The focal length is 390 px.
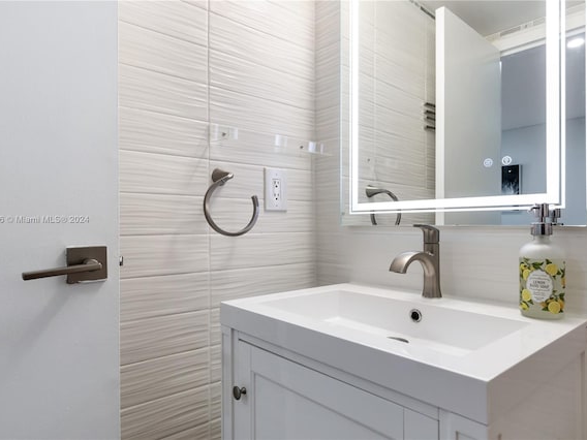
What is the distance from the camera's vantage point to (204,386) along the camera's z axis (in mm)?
1084

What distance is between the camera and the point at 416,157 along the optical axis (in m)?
1.08

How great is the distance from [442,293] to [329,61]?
2.75 ft

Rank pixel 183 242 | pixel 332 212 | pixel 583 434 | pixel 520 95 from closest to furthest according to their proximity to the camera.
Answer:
pixel 583 434
pixel 520 95
pixel 183 242
pixel 332 212

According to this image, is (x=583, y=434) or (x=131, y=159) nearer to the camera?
(x=583, y=434)

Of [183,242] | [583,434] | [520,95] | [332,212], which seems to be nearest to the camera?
[583,434]

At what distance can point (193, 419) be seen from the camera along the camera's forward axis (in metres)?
1.06

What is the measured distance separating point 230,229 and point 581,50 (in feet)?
3.01

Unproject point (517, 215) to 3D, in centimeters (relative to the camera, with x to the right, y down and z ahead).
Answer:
(49, -1, 87)

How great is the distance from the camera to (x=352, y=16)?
1.25m

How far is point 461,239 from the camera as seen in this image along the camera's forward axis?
964mm

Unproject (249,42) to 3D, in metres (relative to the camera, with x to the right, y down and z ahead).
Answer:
(-0.13, -0.54, 1.19)

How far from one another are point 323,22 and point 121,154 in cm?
85

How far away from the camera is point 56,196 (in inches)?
31.1

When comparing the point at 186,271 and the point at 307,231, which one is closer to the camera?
the point at 186,271

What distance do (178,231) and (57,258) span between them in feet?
1.00

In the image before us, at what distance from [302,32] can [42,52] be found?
837 millimetres

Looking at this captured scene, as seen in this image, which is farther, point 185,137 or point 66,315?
point 185,137

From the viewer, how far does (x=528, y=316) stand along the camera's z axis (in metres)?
0.77

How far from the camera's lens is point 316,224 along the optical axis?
1.36 meters

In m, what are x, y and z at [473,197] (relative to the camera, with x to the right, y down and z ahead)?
(0.43, -0.05, 0.94)

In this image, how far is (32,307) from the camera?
2.50 ft

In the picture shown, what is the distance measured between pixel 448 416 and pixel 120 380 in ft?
2.48
